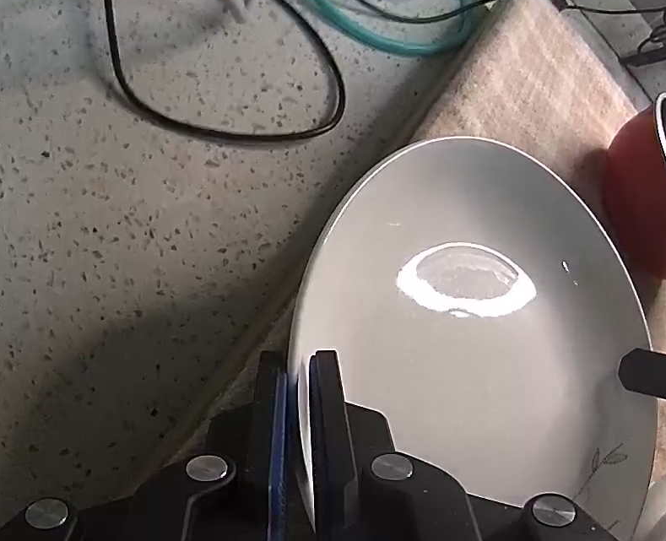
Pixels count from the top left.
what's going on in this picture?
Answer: a black robot gripper is pinching the rim of a shiny white dish on a speckled countertop, with a cloth, a red item and some cables around it.
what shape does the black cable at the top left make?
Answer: it curves around in a rounded loop.
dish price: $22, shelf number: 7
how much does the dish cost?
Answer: the dish costs $22.
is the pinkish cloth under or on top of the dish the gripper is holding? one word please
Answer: under
Estimate depth: the spot at pixel <164, 211>. Answer in a sentence.
Answer: That's 184 millimetres.
